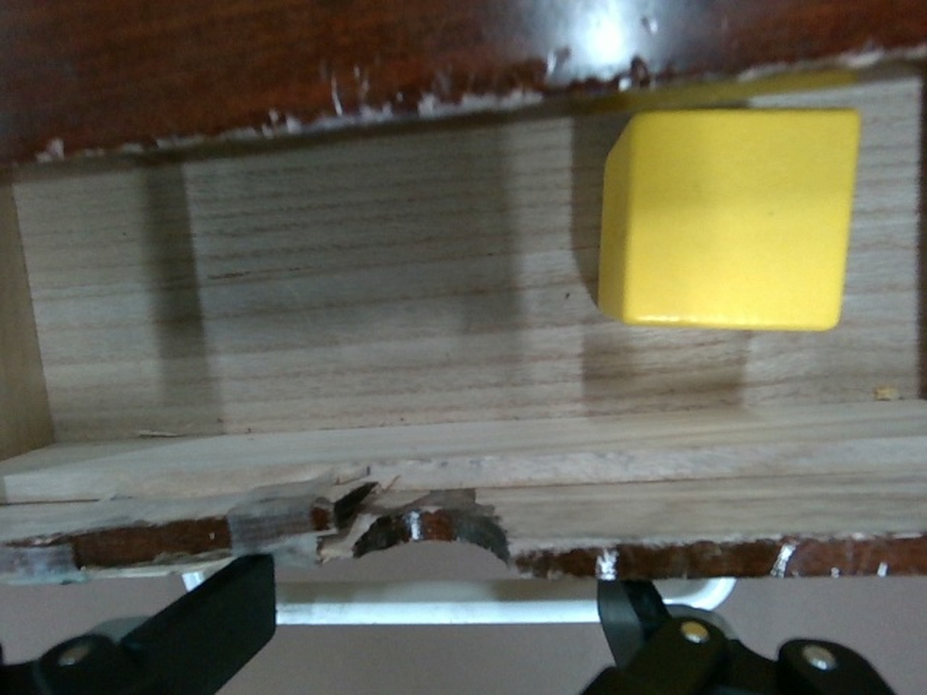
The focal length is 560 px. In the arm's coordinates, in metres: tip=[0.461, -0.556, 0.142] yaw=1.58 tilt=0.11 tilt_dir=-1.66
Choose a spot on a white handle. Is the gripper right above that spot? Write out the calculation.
White handle: pixel (478, 611)
Where the gripper would land: (448, 524)
Gap right in the picture ≈ 0.011 m
Gap up in the picture ≈ -0.024 m
Picture right, in the arm's axes = (cos(yaw), sin(yaw)) = (cos(1.58), sin(1.58)) = (-0.009, 1.000)
Picture up, in the arm's axes = (-sin(yaw), cos(yaw)) = (-1.000, -0.009)
Move = gap right · picture right + gap up · picture up = 0.011 · (-0.009, 1.000) + (-0.024) · (-1.000, -0.009) = (0.024, 0.011) m
Goal = tip + move = (0.461, -0.556) + (0.024, 0.011) = (0.485, -0.545) m
Distance to move = √(0.024² + 0.011²) = 0.026 m
Lined up (within 0.02 m)? 0.026 ≥ 0.02, so no
